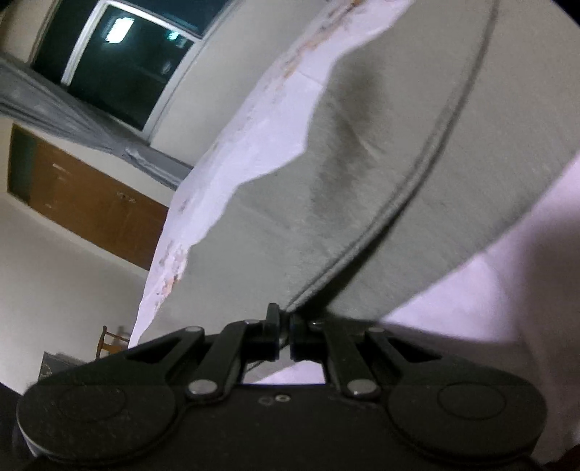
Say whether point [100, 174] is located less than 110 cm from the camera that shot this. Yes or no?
no

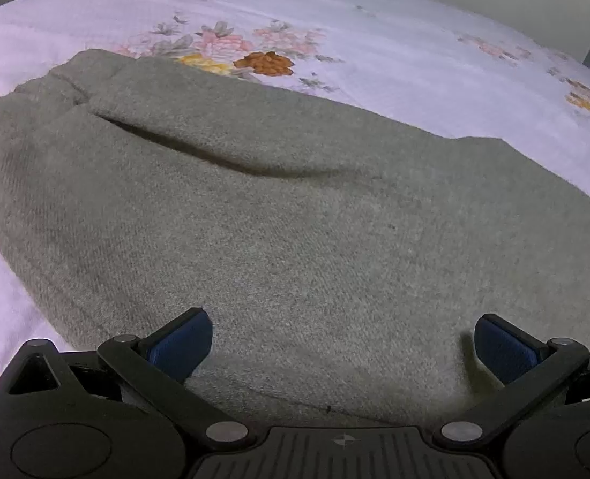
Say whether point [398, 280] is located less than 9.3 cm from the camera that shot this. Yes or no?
no

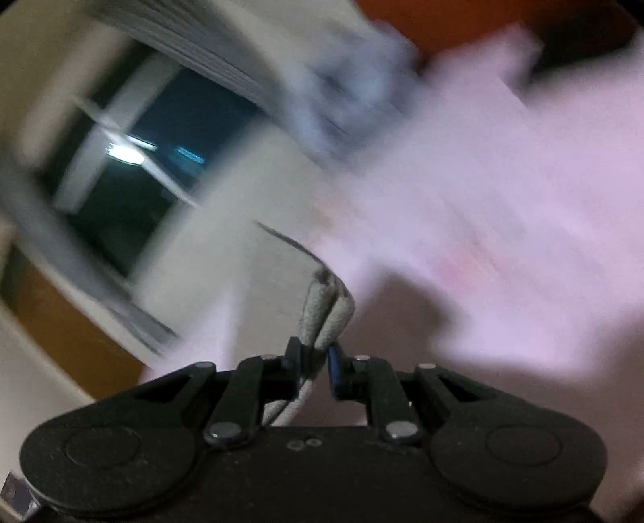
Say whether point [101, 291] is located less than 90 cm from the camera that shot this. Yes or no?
no

